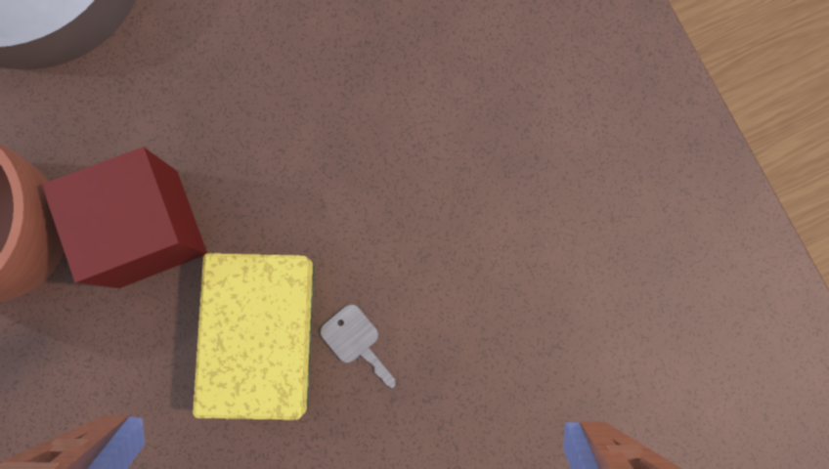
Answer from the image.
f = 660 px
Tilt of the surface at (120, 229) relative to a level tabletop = 0°
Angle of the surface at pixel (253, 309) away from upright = 90°
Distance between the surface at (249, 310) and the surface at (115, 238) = 7.9 centimetres
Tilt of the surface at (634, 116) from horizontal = 0°
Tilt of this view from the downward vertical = 8°
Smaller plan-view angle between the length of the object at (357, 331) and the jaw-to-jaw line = 49°
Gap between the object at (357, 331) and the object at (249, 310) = 0.6 centimetres
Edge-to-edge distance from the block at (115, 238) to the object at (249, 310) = 0.7 centimetres
